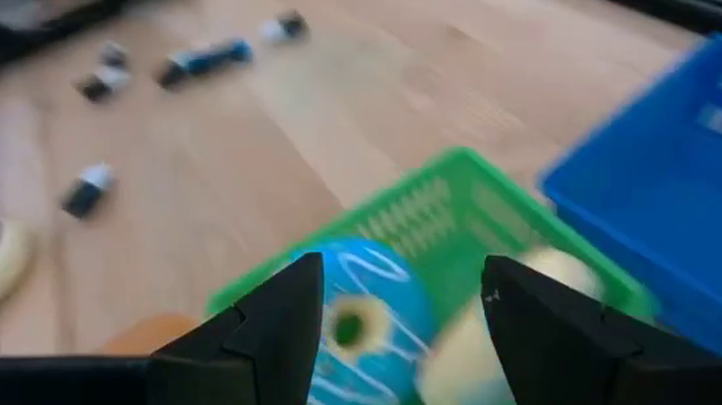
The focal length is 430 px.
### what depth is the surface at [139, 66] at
46.4cm

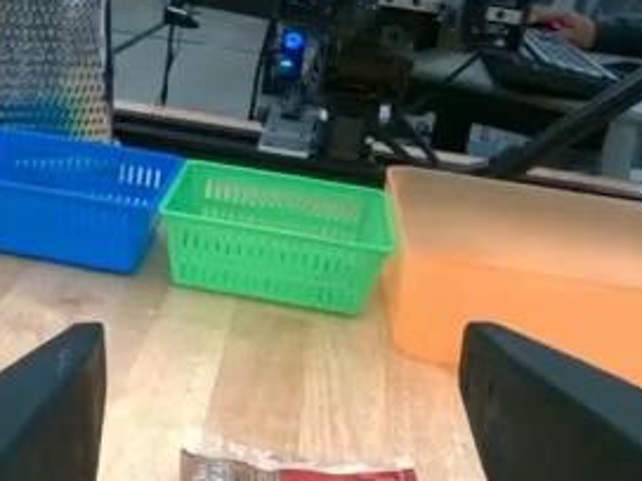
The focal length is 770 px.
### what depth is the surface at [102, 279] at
49.4cm

